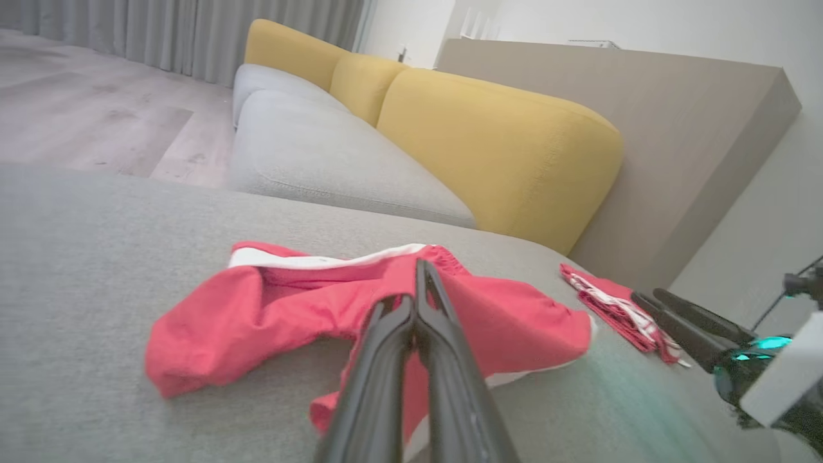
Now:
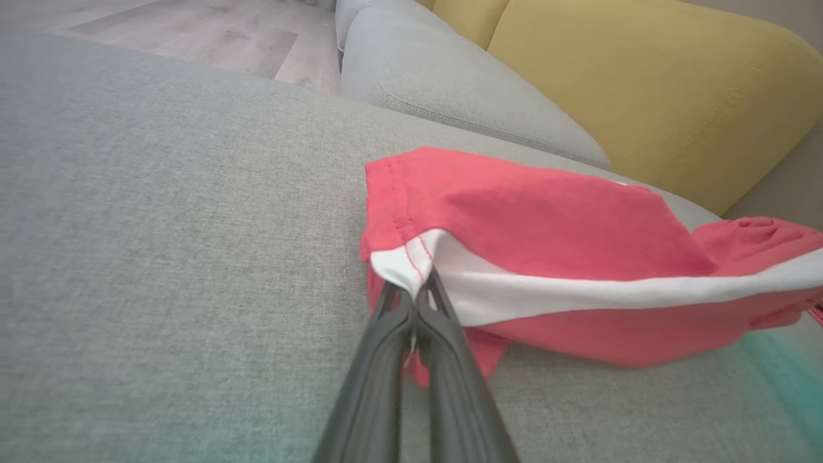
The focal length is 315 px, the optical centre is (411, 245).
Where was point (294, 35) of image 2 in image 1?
[189, 112]
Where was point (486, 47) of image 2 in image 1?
[375, 123]
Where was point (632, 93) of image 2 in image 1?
[483, 159]
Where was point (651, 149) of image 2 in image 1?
[503, 203]
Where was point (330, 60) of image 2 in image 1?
[227, 136]
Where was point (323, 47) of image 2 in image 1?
[220, 123]
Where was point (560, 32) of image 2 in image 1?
[428, 111]
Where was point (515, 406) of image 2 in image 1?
[275, 442]
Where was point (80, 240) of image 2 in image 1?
out of view
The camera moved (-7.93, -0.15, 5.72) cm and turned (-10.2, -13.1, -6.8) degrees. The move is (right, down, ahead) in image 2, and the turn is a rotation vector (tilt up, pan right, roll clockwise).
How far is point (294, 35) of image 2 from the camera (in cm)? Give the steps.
In image 1: (189, 112)
Lens distortion: small
Corrected for the turn = (189, 112) rotated by (10.2, 13.1, 6.8) degrees = (287, 40)
Shift in x = 287 - 294 = -7 px, too small to triangulate
Depth by eye ≈ 185.6 cm
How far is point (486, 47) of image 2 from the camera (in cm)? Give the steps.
In image 1: (375, 123)
Lens distortion: small
Corrected for the turn = (375, 123) rotated by (10.2, 13.1, 6.8) degrees = (467, 53)
Shift in x = 467 - 486 = -19 px
Pixels from centre = 467 - 411 = 56 px
Depth = (focal length * move right - pixels from centre * move ahead) / shift = (315 * (-7.93) - 56 * 5.72) / (-19) = (-2497.95 - 320.32) / (-19) = -2818.27 / (-19) = 148.3 cm
